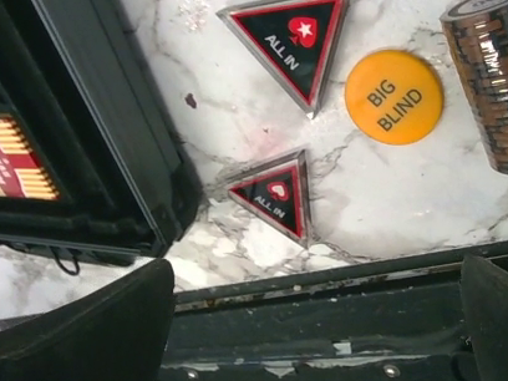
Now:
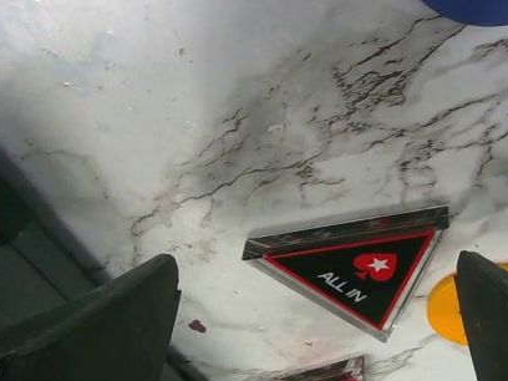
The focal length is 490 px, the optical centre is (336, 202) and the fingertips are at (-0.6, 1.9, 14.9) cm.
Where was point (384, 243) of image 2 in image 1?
[307, 6]
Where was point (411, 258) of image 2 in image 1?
[326, 24]
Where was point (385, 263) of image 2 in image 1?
[309, 28]
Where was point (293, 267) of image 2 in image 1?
[249, 27]
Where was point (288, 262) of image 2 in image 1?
[246, 22]
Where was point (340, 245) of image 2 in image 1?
[279, 6]
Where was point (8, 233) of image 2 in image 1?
out of view
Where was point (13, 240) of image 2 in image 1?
out of view
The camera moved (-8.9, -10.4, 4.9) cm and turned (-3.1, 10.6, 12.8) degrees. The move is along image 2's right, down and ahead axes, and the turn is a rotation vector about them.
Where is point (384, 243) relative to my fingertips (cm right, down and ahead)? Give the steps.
Same point in image 1: (307, 6)
Lens distortion: small
Corrected for the turn = (307, 6) rotated by (3.1, -10.6, -12.8) degrees = (164, -11)
Shift in y = -11 - 243 = -254 px
Pixels from centre = -11 - 202 = -213 px
Depth = (focal length * move down - pixels from centre * move ahead) / shift = (490 * (-10.4) - (-213) * 4.9) / (-254) = (-5096 - (-1043.7)) / (-254) = -4052.3 / (-254) = 16.0 cm
Right of the camera = (x - centre x) * depth / focal length = (384 - 336) * 16.0 / 490 = 1.6 cm
Down from the camera = (y - centre y) * depth / focal length = (243 - 202) * 16.0 / 490 = 1.3 cm
From the fingertips = (right, down, depth) - fingertips = (1.6, 1.3, 16.0) - (-0.6, 1.9, 14.9) = (2.2, -0.6, 1.1) cm
Between the fingers? maybe
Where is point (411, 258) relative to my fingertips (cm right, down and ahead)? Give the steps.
Same point in image 1: (326, 24)
Lens distortion: small
Corrected for the turn = (326, 24) rotated by (3.1, -10.6, -12.8) degrees = (189, 5)
Shift in y = 5 - 258 = -253 px
Pixels from centre = 5 - 202 = -197 px
Depth = (focal length * move down - pixels from centre * move ahead) / shift = (490 * (-10.4) - (-197) * 4.9) / (-253) = (-5096 - (-965.3)) / (-253) = -4130.7 / (-253) = 16.3 cm
Right of the camera = (x - centre x) * depth / focal length = (411 - 336) * 16.3 / 490 = 2.5 cm
Down from the camera = (y - centre y) * depth / focal length = (258 - 202) * 16.3 / 490 = 1.9 cm
From the fingertips = (right, down, depth) - fingertips = (2.5, 1.9, 16.3) - (-0.6, 1.9, 14.9) = (3.1, 0.0, 1.4) cm
Between the fingers? maybe
